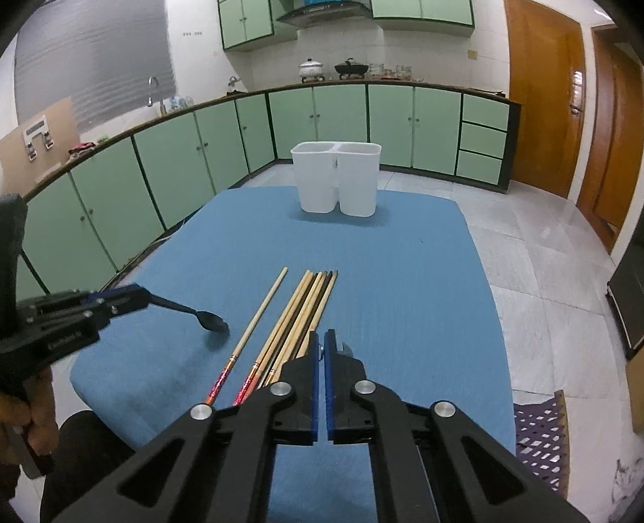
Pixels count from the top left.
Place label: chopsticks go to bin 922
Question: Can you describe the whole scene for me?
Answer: A kitchen with green cabinets and a light tiled floor surrounds a table covered in blue, where chopsticks lie near two white containers. Black gripper jaws reach in from the bottom, and at the left a hand is by another black device near a dark spoon.

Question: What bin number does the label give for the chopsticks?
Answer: The label says the chopsticks go to bin 922.

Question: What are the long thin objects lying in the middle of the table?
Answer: Chopsticks

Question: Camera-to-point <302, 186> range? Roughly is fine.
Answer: About 45 centimetres.

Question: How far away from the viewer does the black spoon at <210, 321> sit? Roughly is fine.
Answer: About 26 centimetres.

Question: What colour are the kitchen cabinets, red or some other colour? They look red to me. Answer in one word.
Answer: Green

